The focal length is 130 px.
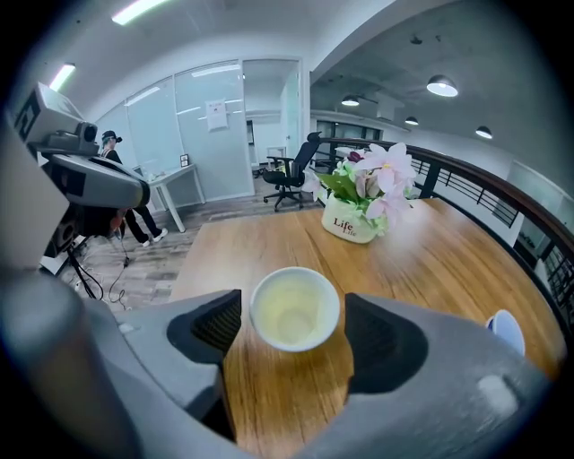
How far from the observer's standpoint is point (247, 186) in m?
2.411

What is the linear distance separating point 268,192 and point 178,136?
6.418 ft

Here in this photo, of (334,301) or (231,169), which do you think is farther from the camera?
(231,169)

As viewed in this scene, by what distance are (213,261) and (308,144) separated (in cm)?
215.8

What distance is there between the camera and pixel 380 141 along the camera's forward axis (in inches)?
34.26

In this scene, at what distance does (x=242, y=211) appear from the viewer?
2037mm

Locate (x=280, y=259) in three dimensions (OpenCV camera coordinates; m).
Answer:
(-0.018, 0.059, 0.239)

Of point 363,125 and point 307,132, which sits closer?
point 307,132

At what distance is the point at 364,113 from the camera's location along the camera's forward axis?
153.96 inches

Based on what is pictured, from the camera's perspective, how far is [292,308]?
102mm

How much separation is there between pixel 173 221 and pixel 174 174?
2.823ft

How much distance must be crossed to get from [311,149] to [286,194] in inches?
30.23

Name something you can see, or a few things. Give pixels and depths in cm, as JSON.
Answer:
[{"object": "yellow cup", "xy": [295, 309], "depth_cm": 10.2}]

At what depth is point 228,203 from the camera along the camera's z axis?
2.296m

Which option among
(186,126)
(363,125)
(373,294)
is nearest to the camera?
(373,294)

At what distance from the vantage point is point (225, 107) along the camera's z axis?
158.9cm

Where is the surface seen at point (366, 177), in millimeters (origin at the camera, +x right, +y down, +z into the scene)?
(117, -77, 186)

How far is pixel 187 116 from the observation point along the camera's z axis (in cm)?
150.8
